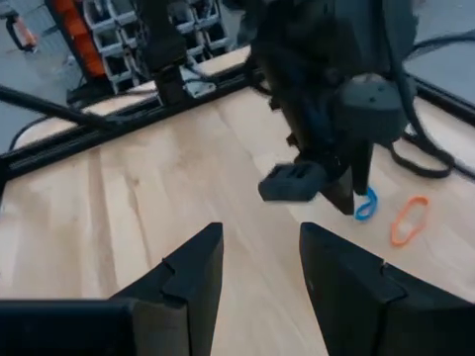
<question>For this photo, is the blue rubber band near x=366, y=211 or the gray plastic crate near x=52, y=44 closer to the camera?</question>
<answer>the blue rubber band</answer>
